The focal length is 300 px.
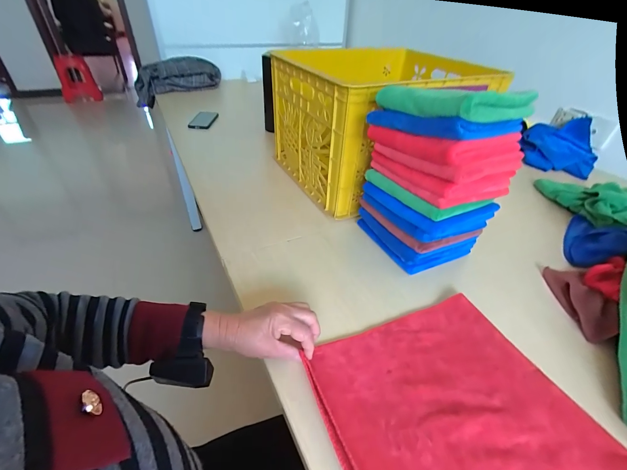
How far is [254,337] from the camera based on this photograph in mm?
375

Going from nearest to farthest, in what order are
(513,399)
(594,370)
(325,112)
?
(513,399) → (594,370) → (325,112)

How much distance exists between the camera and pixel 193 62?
1.632 meters

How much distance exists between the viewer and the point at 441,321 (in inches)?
18.50

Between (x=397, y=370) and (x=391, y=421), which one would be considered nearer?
(x=391, y=421)

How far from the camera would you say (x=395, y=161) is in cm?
49.2

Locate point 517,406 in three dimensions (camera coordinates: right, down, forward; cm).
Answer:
(25.8, 21.7, 37.6)

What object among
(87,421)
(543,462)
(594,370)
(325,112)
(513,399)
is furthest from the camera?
(325,112)

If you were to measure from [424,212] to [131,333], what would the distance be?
449 mm

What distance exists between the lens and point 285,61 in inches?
30.88

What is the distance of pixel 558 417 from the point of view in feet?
1.205

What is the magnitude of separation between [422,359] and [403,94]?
0.433 meters

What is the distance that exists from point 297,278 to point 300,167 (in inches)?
13.37

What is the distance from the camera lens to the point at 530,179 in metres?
1.017

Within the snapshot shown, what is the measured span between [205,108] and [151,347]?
1.355 m

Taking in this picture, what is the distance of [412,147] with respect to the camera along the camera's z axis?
450mm

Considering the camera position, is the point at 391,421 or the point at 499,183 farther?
the point at 499,183

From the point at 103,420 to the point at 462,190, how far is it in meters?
0.467

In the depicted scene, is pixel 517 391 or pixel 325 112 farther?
pixel 325 112

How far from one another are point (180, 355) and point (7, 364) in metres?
0.195

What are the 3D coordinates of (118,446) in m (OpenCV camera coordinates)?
(-0.115, 0.125, 0.176)

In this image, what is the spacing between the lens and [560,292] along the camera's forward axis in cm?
54.5

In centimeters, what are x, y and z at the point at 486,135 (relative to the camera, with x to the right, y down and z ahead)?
(24.3, -14.0, 41.9)
